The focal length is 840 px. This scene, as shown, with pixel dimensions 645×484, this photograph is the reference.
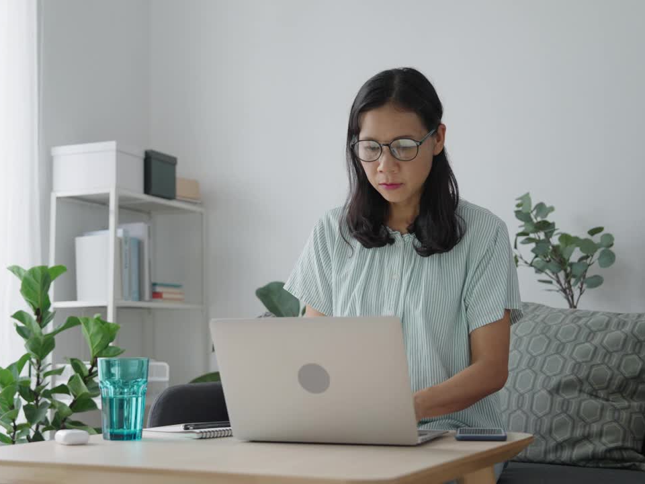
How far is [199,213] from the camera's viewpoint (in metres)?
3.44

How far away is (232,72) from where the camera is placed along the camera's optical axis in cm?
344

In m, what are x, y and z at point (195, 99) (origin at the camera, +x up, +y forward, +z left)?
(0.60, 3.50, 0.53)

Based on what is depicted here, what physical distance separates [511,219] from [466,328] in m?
1.41

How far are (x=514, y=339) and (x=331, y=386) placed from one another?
1245 millimetres

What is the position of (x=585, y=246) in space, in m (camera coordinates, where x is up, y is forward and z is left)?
(-0.01, 2.55, -0.78)

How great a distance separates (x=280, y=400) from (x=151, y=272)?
2.30 metres

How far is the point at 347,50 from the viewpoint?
323cm

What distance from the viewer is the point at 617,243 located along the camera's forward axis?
2.74 metres

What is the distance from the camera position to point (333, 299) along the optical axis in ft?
5.43

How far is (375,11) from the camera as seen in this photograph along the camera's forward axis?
3.20 meters

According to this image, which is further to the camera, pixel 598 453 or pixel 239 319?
pixel 598 453

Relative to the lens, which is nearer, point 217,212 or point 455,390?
point 455,390

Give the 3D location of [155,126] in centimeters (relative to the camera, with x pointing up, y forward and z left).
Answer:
(49, 355, 71)

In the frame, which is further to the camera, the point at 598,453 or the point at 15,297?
the point at 15,297

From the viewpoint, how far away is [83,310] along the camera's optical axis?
3147 mm

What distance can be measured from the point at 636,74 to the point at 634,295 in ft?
2.34

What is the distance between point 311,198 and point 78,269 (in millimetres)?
908

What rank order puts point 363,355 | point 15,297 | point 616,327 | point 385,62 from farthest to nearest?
point 385,62
point 15,297
point 616,327
point 363,355

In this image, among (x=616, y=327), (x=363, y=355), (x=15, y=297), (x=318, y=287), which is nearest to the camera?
(x=363, y=355)

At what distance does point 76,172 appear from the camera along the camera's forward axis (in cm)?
297

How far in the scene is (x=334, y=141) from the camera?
3.22 metres

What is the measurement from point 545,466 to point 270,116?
1866 mm
